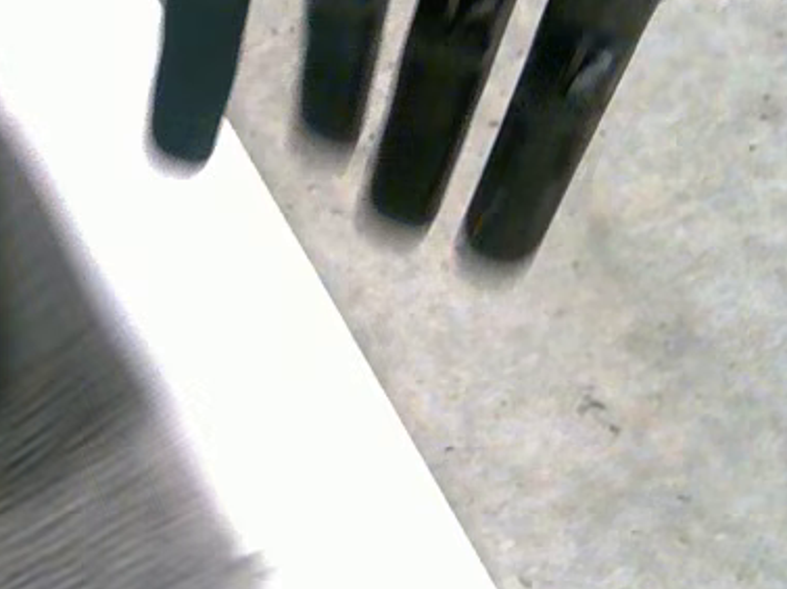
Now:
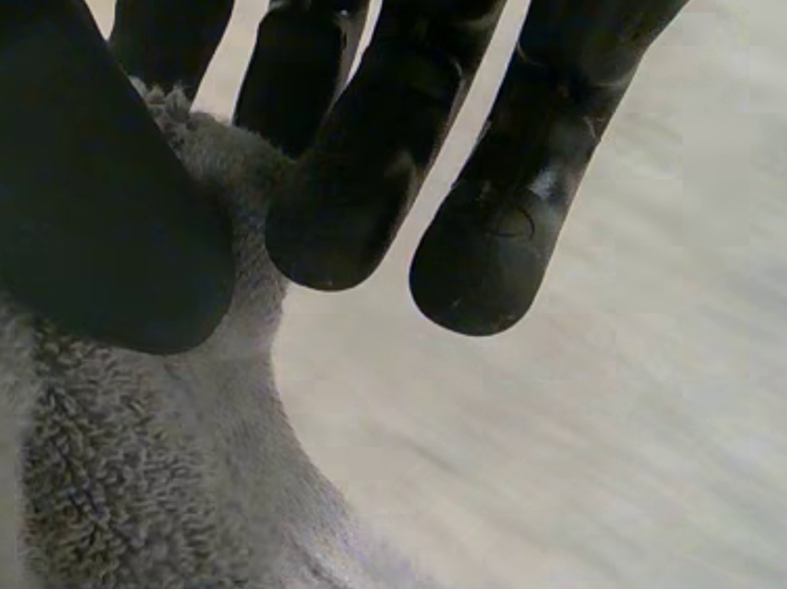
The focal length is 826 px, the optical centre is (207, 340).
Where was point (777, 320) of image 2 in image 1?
out of view
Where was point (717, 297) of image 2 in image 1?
out of view
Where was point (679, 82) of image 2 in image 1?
out of view
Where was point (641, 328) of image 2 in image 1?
out of view
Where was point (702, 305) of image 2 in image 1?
out of view
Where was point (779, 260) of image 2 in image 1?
out of view
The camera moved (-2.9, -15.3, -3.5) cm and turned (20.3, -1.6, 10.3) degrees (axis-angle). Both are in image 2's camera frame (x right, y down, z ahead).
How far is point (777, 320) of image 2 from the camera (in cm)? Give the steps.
Match in image 1: out of view, so can't triangulate
Depth ≈ 49.8 cm
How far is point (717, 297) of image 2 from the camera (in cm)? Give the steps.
Match in image 1: out of view, so can't triangulate
Depth ≈ 51.3 cm
